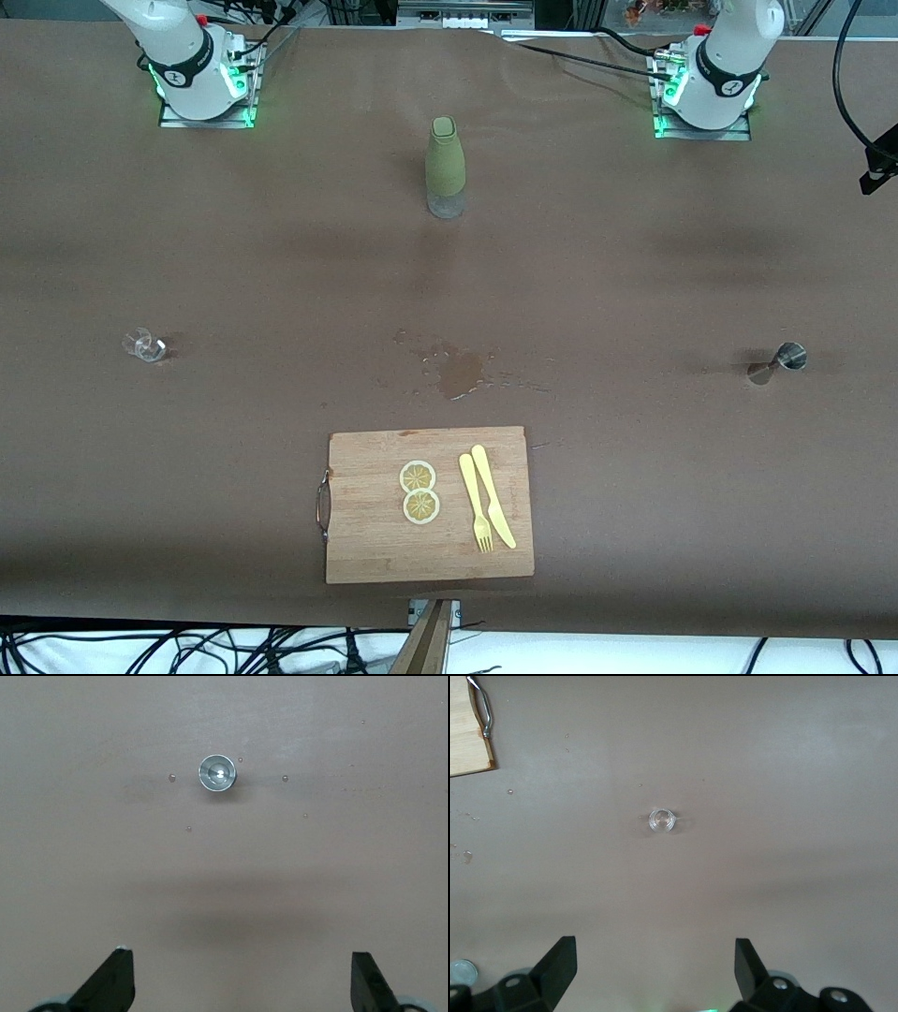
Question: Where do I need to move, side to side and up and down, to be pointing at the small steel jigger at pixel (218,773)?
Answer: Left by 2.3 inches, up by 3.7 inches

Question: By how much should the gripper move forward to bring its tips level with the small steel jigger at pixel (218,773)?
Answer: 14.1 inches

